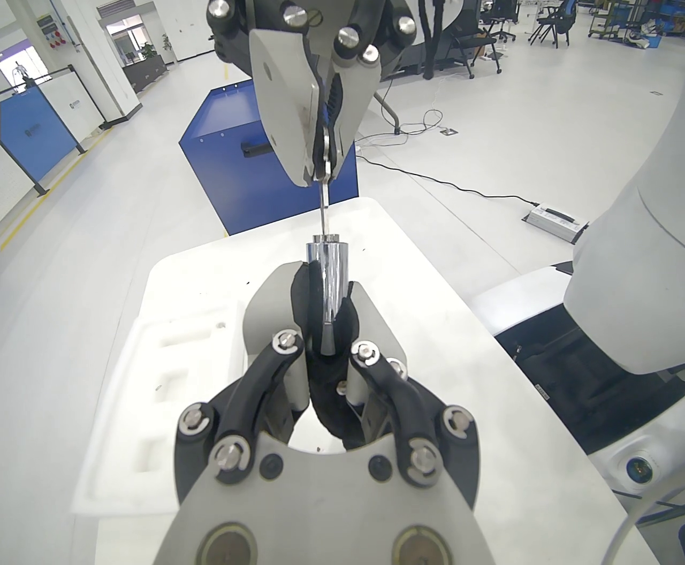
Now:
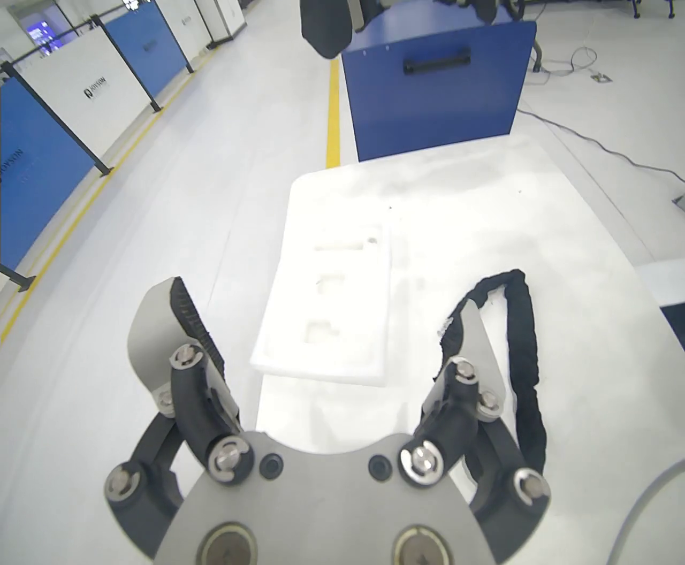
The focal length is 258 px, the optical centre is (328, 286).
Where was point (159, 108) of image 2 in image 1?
[45, 191]
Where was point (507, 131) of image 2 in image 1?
[356, 194]
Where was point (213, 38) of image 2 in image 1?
[106, 119]
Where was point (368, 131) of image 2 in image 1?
[230, 208]
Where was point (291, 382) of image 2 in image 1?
[129, 521]
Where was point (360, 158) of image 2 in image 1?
[229, 233]
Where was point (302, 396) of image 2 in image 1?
[141, 537]
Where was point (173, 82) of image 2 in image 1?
[61, 164]
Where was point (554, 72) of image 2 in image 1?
[411, 132]
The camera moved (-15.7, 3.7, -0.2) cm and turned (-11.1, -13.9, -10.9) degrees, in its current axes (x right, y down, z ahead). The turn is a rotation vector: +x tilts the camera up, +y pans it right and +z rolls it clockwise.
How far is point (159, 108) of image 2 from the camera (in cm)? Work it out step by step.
In image 1: (45, 191)
Lens distortion: too large to triangulate
Depth ≈ 331.1 cm
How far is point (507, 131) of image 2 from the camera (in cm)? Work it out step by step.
In image 1: (356, 194)
Lens distortion: too large to triangulate
Depth ≈ 63.6 cm
